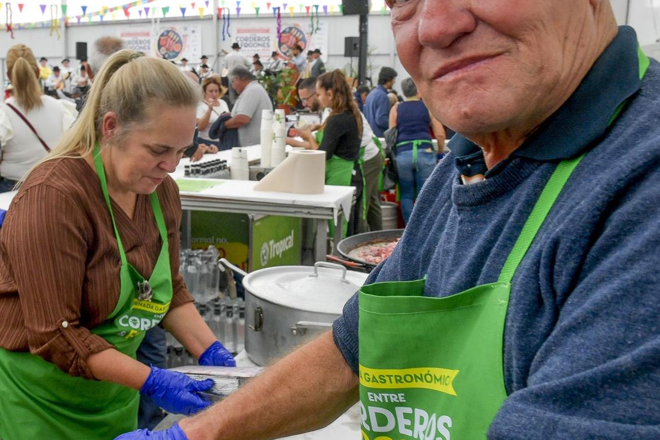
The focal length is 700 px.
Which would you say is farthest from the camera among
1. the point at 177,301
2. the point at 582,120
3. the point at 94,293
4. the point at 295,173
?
the point at 295,173

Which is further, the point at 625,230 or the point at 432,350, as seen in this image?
the point at 432,350

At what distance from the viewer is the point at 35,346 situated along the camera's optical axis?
1.94 meters

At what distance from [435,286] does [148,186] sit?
130 cm

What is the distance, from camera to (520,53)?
91 cm

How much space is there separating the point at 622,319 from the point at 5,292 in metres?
1.84

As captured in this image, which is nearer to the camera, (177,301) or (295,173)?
(177,301)

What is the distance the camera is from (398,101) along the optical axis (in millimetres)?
11211

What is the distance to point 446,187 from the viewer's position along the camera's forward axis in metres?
1.26

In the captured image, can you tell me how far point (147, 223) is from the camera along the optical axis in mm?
2300

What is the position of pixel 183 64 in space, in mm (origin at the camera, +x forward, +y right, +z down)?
(16169, -3433, -3628)

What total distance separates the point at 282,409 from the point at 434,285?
41cm

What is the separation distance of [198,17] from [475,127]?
1799cm

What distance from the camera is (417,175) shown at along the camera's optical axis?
8167 millimetres

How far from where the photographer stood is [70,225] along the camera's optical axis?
1.93 metres

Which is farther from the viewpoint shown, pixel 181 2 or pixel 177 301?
pixel 181 2

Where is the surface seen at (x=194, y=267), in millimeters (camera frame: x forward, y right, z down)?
(3755, -745, 263)

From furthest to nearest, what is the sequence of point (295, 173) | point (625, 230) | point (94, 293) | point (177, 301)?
point (295, 173), point (177, 301), point (94, 293), point (625, 230)

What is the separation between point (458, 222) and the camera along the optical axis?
1096mm

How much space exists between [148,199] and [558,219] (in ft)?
5.70

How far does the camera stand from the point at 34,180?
1.98 metres

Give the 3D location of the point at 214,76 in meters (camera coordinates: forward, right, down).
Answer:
(9.84, -1.64, -2.03)

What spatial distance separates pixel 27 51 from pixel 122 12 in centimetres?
1417
